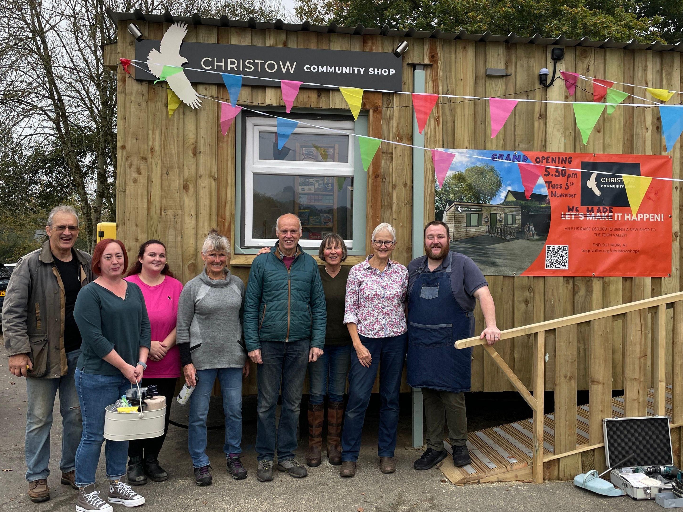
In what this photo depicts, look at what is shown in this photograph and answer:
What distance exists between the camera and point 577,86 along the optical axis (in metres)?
5.08

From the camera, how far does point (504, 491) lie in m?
3.89

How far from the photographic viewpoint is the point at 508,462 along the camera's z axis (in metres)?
4.20

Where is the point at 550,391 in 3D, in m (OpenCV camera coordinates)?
(2.19, 1.43, 6.10)

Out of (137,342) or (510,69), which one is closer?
(137,342)

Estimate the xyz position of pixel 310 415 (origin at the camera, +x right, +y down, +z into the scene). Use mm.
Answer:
(-234, 1197, 4379)

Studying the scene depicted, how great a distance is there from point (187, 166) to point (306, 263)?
1388 mm

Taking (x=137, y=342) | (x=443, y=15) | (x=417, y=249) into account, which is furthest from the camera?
(x=443, y=15)

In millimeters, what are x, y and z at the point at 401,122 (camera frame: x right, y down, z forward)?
(508, -1128, 4930)

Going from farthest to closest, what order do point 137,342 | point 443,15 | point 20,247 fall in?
point 20,247 → point 443,15 → point 137,342

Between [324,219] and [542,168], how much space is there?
1953 mm

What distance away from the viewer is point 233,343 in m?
4.06

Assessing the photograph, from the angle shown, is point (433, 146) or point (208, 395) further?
point (433, 146)

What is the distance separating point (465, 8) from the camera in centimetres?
1803

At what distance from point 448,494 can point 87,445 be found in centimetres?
233

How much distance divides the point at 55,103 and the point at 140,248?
11.2 m

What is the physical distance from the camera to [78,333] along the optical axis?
12.9 ft

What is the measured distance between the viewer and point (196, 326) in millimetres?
3997

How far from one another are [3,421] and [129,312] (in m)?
3.22

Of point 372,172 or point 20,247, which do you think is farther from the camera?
point 20,247

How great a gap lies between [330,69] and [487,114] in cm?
140

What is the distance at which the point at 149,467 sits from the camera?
13.6ft

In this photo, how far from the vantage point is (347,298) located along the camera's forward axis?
422 cm
